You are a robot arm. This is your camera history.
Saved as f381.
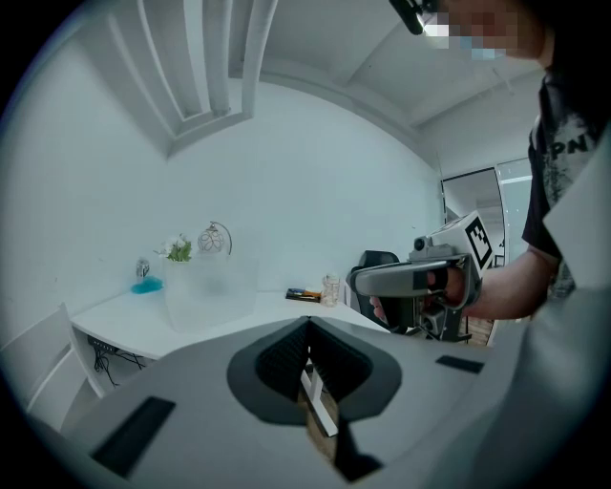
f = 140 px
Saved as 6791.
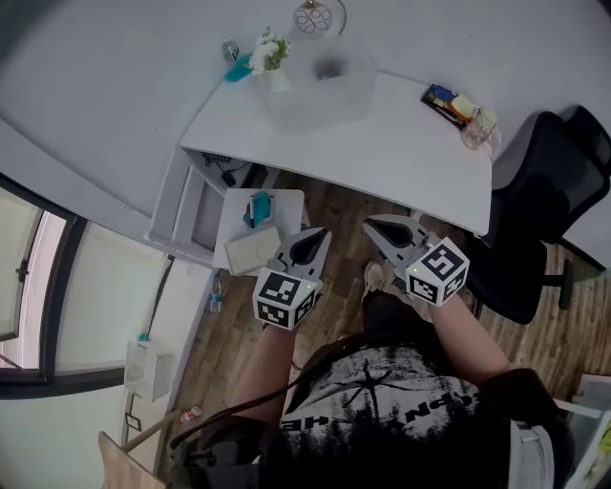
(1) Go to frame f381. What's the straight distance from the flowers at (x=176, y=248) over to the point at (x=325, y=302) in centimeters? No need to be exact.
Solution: 73cm
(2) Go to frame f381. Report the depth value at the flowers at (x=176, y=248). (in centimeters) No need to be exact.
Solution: 41cm
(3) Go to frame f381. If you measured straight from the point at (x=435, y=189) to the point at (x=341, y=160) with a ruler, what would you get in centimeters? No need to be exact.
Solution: 176cm
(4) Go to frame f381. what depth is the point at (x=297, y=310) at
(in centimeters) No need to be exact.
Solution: 66cm
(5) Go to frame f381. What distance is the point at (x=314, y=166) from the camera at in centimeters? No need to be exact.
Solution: 100cm
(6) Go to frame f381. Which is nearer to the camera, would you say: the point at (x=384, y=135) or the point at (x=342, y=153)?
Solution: the point at (x=342, y=153)
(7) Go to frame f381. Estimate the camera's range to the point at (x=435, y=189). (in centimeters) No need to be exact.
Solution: 166cm
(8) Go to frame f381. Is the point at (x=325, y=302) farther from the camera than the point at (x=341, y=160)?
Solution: no
